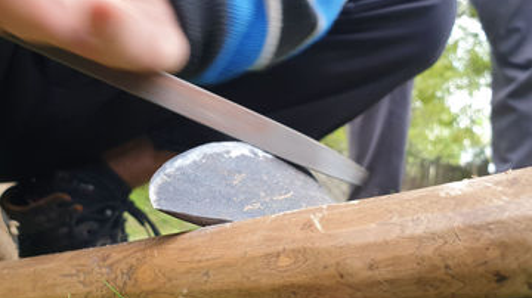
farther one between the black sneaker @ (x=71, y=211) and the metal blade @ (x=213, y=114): black sneaker
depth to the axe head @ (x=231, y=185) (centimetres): 67.5
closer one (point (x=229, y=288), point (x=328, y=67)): point (x=229, y=288)
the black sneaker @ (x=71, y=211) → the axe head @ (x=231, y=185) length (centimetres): 27.7
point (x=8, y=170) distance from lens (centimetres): 98.6
